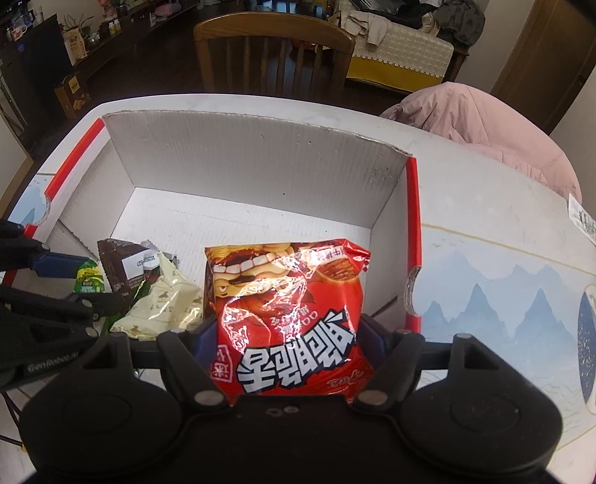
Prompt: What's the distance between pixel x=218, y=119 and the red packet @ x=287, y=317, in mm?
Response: 161 millimeters

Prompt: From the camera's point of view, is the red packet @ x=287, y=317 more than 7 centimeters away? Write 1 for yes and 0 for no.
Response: 1

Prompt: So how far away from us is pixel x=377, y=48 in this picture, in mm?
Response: 1275 millimeters

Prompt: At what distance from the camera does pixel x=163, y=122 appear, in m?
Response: 0.200 meters

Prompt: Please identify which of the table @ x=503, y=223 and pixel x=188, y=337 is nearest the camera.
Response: pixel x=188, y=337

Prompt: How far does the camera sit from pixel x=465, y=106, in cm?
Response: 46.0 centimeters

